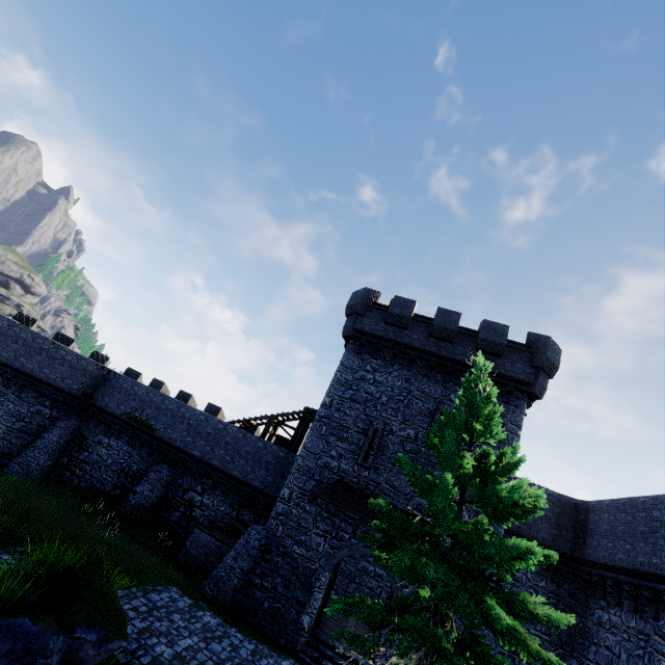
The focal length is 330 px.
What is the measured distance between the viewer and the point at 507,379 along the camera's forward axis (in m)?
17.0

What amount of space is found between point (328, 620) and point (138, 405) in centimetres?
1734

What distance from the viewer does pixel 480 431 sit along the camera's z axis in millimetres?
8789

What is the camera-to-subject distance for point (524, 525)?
1631cm

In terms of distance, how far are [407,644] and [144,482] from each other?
19199mm

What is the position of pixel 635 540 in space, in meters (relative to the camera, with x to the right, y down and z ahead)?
(11.09, 7.63, 12.18)

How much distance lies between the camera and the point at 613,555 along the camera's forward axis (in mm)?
13039

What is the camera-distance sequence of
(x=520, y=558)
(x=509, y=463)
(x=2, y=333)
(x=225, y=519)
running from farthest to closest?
(x=2, y=333), (x=225, y=519), (x=509, y=463), (x=520, y=558)

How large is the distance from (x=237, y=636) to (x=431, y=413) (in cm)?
1201

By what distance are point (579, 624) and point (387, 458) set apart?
1041 cm

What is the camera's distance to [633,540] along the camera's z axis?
12.3 meters

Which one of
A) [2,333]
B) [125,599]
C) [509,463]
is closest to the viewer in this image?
[509,463]

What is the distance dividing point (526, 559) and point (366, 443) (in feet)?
34.8

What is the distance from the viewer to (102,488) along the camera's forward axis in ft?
68.9

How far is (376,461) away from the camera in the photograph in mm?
16328

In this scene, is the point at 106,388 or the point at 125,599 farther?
the point at 106,388

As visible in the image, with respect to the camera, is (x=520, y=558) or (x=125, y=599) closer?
(x=520, y=558)

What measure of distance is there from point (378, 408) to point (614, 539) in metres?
10.7

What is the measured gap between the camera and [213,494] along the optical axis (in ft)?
65.6

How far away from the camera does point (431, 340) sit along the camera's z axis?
18562 mm

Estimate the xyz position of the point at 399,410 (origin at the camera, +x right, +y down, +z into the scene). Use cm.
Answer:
(351, 410, 1739)

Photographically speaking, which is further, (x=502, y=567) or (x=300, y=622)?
(x=300, y=622)

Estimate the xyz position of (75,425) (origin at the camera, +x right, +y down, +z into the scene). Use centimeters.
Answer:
(-1775, 642, 2295)
